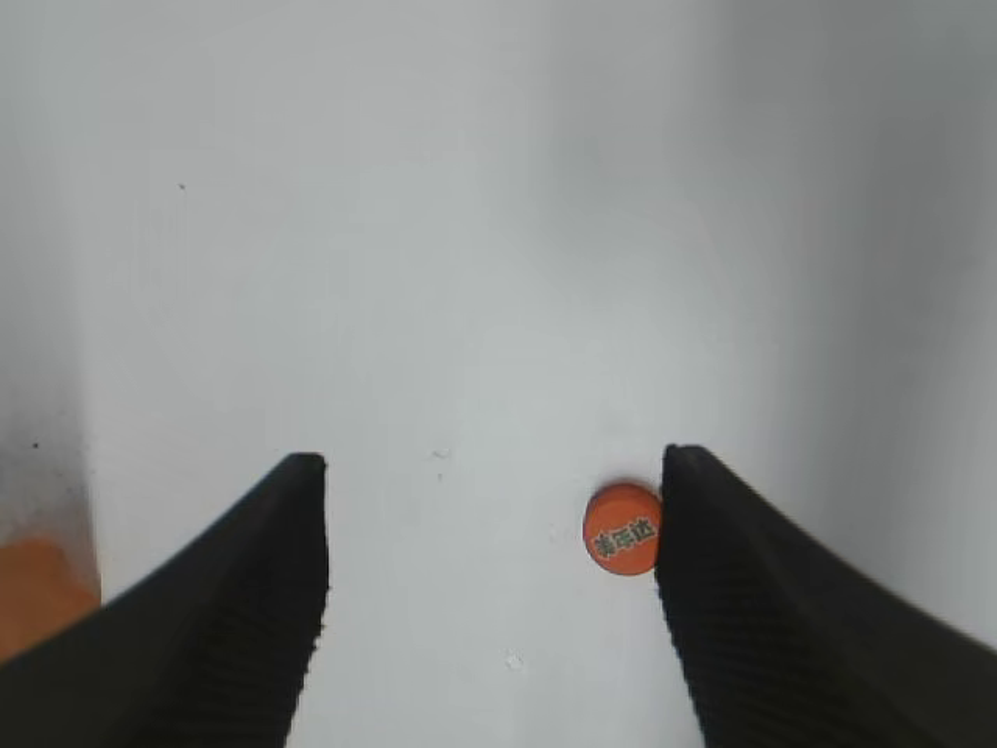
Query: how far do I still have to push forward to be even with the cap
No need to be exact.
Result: 5 inches.
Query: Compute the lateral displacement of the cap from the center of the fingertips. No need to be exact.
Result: Right: 2 inches.
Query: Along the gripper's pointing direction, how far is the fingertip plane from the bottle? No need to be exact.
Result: 6 inches.
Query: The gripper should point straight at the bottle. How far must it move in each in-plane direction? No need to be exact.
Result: Left: 7 inches, down: 6 inches.
